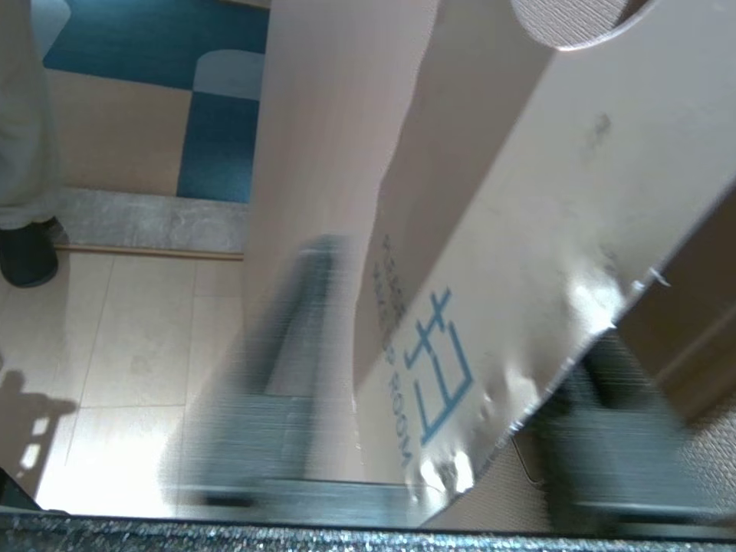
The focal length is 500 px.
1. Depth of pixel (151, 203) from the viewer?
1) 945 millimeters
2) 1356 millimeters
3) 1946 millimeters
2)
2. Depth of the sign at (533, 253) from the viewer?
1) 41 millimeters
2) 69 millimeters
2)
3. Depth of pixel (196, 150) from the viewer?
1) 16849 millimeters
2) 1587 millimeters
3) 7665 millimeters
4) 3487 millimeters
2)
4. Depth of pixel (143, 435) from the viewer?
1) 537 millimeters
2) 1671 millimeters
3) 947 millimeters
4) 2947 millimeters
3)
5. Depth of pixel (522, 355) from the viewer?
1) 71 millimeters
2) 33 millimeters
1)
